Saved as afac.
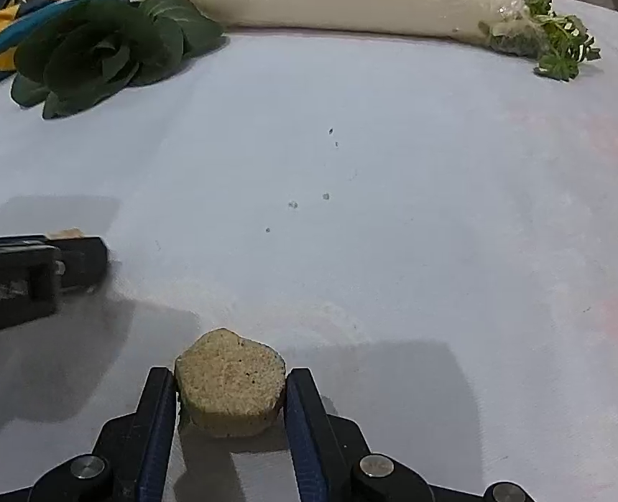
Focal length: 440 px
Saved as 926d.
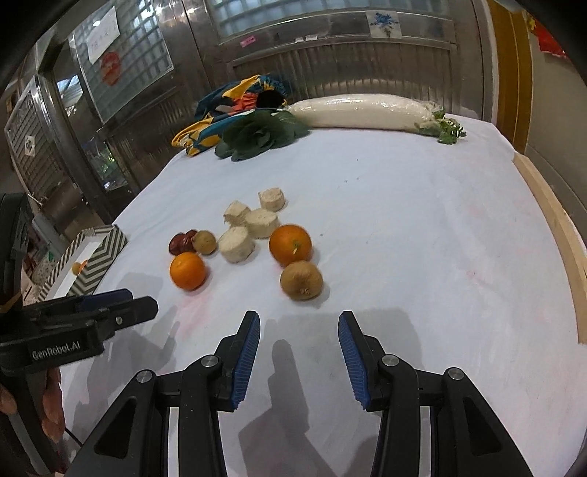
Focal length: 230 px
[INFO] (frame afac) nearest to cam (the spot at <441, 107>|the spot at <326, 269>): the spot at <326, 269>
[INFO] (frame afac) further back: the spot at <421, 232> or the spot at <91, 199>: the spot at <91, 199>
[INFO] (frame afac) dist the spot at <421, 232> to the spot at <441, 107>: 100 mm
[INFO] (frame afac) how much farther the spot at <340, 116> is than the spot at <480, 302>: 85 mm
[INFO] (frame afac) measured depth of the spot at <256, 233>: 182 mm
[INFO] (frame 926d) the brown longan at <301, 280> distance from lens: 145 mm
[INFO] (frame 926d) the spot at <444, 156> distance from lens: 250 mm
